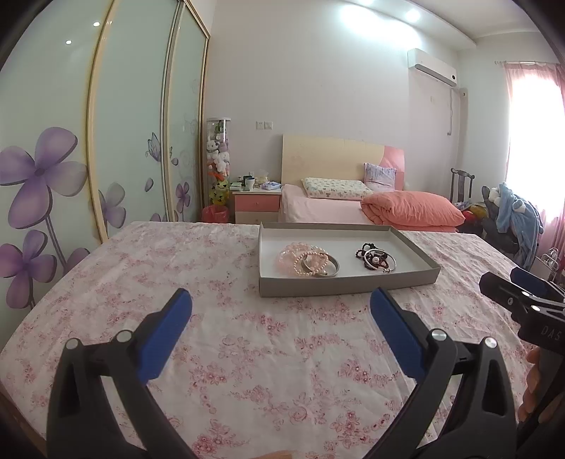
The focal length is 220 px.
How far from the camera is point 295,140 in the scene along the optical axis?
213.7 centimetres

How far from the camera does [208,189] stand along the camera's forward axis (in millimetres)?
2317

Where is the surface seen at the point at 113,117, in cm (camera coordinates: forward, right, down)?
(70.9, -82.3, -55.5)

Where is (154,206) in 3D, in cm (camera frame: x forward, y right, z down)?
(129.9, -86.5, -16.5)

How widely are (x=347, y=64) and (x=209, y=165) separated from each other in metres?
1.943

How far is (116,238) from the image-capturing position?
1.393ft

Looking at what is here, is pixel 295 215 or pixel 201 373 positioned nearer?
pixel 201 373

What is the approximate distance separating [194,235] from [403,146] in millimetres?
2698

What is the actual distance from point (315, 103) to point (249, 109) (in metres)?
0.710

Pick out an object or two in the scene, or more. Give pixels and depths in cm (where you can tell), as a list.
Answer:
- shallow grey box lid (346,284): 29.8 cm
- pink nightstand (255,204): 206.8 cm
- orange quilt (413,209): 120.3 cm
- pink floral cloth (247,353): 20.8 cm
- silver bangle (376,260)

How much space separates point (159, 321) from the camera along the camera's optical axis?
0.074 m

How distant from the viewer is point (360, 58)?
1.819 metres

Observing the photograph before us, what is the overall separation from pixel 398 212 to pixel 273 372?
1.278m

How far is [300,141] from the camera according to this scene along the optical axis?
2142mm

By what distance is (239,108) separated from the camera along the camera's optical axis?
6.631 feet

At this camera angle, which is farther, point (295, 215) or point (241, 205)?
point (241, 205)

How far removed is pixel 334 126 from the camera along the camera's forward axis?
2152 mm
